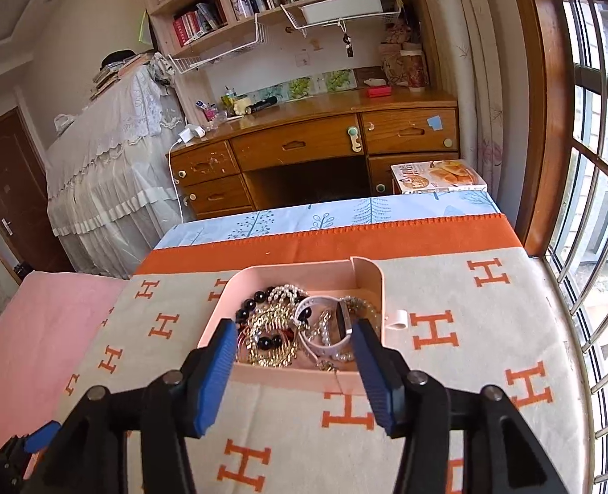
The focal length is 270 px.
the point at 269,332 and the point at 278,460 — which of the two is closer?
the point at 278,460

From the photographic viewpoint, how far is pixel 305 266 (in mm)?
299

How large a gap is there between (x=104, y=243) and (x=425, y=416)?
1.84 metres

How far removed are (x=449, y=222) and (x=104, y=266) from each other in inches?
77.60

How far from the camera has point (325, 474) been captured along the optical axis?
0.530ft

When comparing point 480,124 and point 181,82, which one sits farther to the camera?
point 181,82

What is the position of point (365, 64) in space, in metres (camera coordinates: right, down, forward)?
(0.306, -0.887, 1.089)

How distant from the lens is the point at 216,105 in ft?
4.33

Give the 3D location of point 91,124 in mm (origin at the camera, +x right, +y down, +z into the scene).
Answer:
(-1238, -740, 1120)

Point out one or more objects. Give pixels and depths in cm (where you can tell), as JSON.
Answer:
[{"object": "jewelry", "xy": [288, 330], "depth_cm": 26.2}, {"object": "window", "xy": [605, 169]}, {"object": "magazine", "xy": [435, 176], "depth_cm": 65.3}, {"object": "wooden desk", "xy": [315, 143], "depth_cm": 90.4}, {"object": "box", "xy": [293, 377], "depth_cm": 21.0}]

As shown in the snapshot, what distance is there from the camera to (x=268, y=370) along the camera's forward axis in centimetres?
21.1

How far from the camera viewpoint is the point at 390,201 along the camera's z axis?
0.44 m

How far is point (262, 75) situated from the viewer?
1227mm

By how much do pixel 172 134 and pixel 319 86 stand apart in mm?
782

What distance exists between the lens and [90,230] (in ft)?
4.38

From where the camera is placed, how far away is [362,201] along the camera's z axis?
45.8 cm

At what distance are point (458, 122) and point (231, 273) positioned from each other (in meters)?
0.83

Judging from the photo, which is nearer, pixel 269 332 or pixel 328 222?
pixel 269 332
